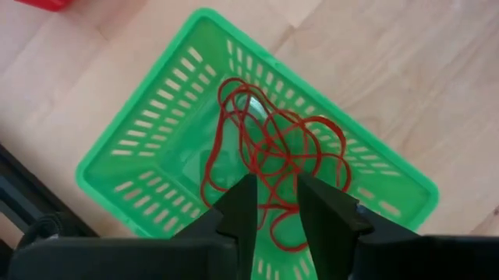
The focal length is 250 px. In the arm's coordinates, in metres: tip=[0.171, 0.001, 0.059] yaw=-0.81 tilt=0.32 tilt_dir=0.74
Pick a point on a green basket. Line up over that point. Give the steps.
Green basket: pixel (139, 173)
Going straight down, the gripper lands at: (265, 167)
Gap right in the picture ≈ -0.081 m
Gap up in the picture ≈ -0.002 m
Picture right, in the arm's axes = (cos(yaw), sin(yaw)) = (cos(-0.81), sin(-0.81)) = (0.689, -0.724)
Picture up, in the arm's axes = (-sin(yaw), cos(yaw)) = (0.724, 0.689)
Move = gap right * picture right + gap up * picture up = -0.081 * (0.689, -0.724) + (-0.002) * (0.724, 0.689) = (-0.057, 0.057) m
Goal = tip + move = (0.171, 0.001) + (-0.057, 0.057) = (0.114, 0.058) m
Length of the move = sqrt((-0.057)^2 + 0.057^2) = 0.081 m
Already lined up (within 0.02 m)? 0.081 >= 0.02, so no
